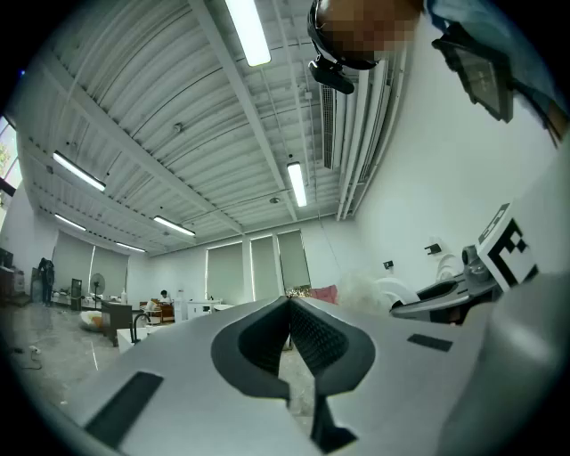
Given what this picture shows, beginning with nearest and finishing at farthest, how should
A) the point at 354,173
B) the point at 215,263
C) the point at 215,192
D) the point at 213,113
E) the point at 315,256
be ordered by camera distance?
1. the point at 213,113
2. the point at 354,173
3. the point at 215,192
4. the point at 315,256
5. the point at 215,263

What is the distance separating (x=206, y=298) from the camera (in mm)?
3838

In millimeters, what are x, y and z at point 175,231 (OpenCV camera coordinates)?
(-3546, 57, 3559)

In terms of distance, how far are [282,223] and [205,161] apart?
2.57 metres

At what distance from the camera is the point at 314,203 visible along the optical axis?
351.1 centimetres

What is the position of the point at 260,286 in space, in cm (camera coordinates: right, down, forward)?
(-81.6, 170.8, 381.0)

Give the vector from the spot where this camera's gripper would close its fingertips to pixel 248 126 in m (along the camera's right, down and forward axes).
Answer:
(-0.538, -1.435, 1.393)

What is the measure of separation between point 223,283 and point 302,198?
12.000 ft

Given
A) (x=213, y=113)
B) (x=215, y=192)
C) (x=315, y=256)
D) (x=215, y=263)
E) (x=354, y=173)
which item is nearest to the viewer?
(x=213, y=113)

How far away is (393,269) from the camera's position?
2.12m

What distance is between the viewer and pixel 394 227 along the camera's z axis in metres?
1.97

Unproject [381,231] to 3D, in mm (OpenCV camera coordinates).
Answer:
(1890, 36, 2402)

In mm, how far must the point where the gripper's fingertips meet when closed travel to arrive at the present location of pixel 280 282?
3913

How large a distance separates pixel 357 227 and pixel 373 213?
1110 mm

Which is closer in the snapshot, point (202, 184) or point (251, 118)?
point (251, 118)

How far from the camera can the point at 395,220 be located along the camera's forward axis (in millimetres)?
1886

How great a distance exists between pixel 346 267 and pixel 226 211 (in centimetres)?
349.2

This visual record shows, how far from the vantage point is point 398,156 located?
1.44 meters

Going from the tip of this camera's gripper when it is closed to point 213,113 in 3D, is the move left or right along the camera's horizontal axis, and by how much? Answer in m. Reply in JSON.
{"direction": "left", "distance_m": 0.927}

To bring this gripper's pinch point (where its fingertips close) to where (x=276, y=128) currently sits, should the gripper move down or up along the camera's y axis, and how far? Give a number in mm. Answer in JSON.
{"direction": "up", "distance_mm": 1444}

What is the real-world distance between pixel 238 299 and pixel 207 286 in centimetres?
128.9

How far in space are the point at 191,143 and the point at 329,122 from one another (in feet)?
6.29

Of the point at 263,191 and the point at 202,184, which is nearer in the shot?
the point at 202,184

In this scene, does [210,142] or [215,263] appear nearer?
[210,142]

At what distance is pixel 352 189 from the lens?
252.7 cm

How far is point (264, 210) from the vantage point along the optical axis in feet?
11.64

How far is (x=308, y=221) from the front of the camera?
4.08 metres
